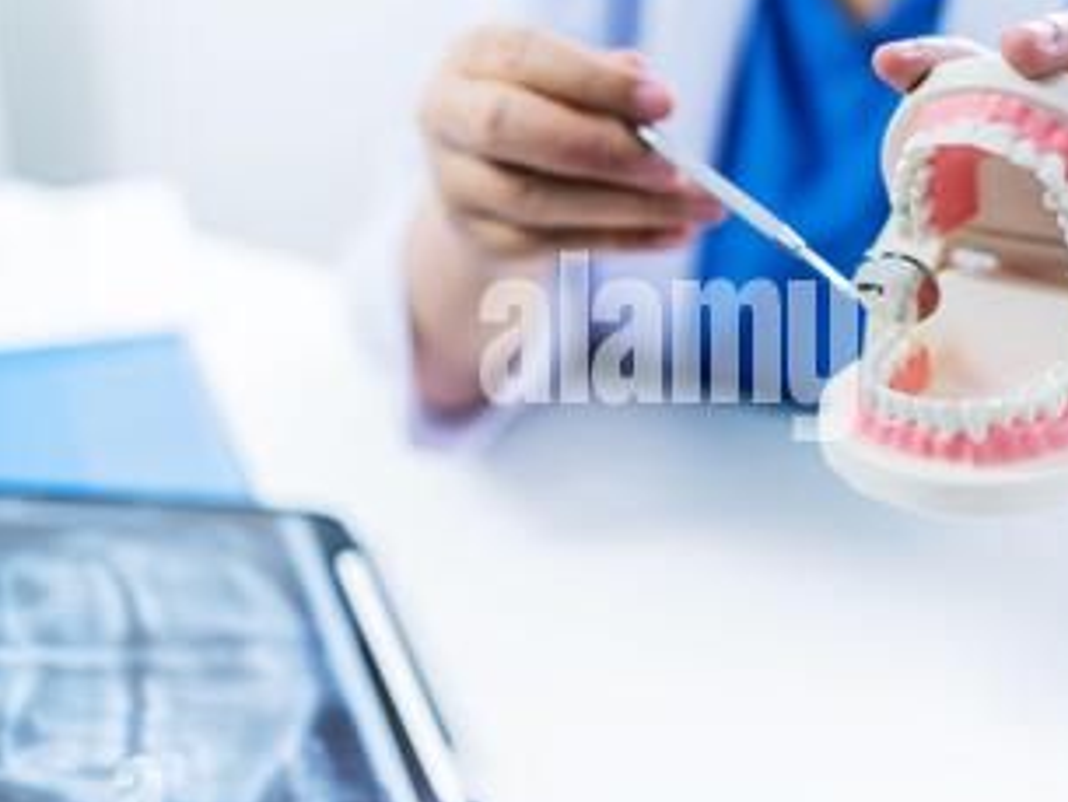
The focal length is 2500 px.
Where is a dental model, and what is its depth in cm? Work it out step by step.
Location: (1006, 299)
Endpoints: (961, 513), (1055, 78)
Size in the image = sqrt((1055 - 961)^2 + (513 - 78)^2) = 445 px
Real size: about 10.9 cm
Depth = focal length * real size / size in the image = 2500 * 10.9 / 445 = 61.2 cm
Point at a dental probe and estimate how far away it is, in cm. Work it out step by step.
Location: (751, 211)
Endpoints: (639, 127), (870, 306)
Size in the image = sqrt((870 - 639)^2 + (306 - 127)^2) = 292 px
Real size: about 7.9 cm
Depth = focal length * real size / size in the image = 2500 * 7.9 / 292 = 67.6 cm
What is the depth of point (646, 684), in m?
0.88
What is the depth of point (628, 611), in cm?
91.5
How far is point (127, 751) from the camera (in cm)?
84.1
